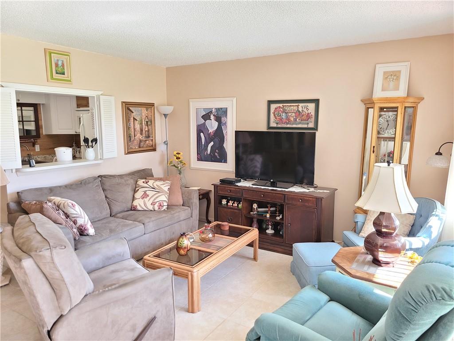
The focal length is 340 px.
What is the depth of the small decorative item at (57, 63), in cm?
404.4
